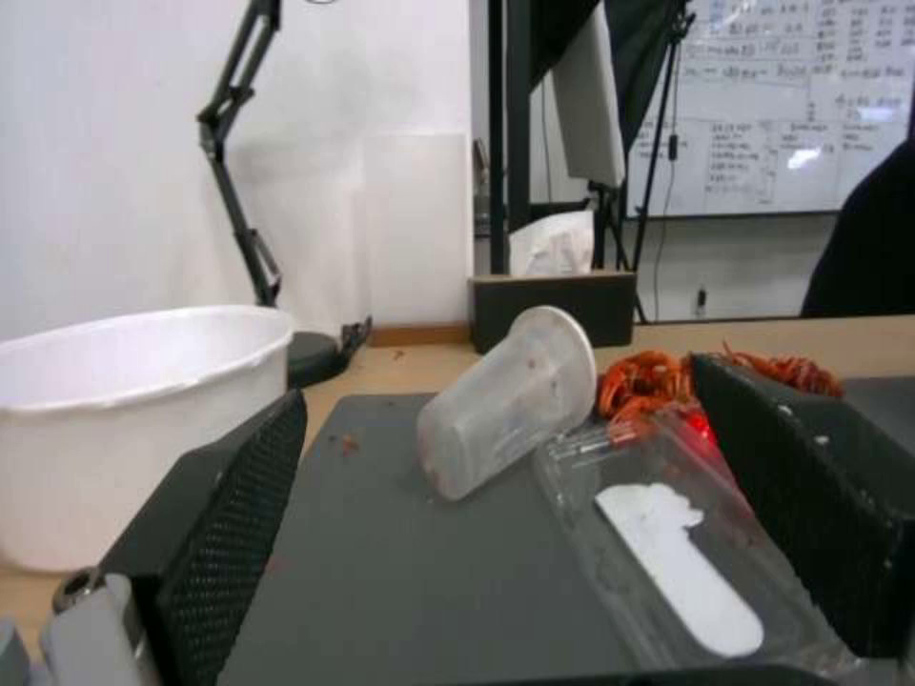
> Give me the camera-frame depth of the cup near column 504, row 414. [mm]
Somewhere near 342 mm.
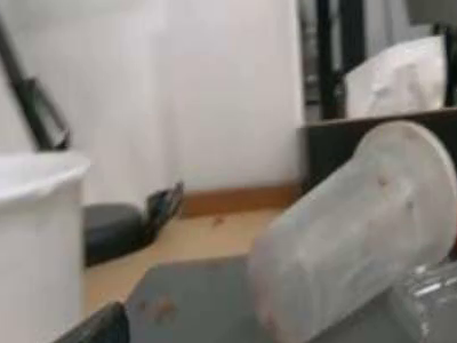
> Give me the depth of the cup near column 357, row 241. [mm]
Somewhere near 340 mm.
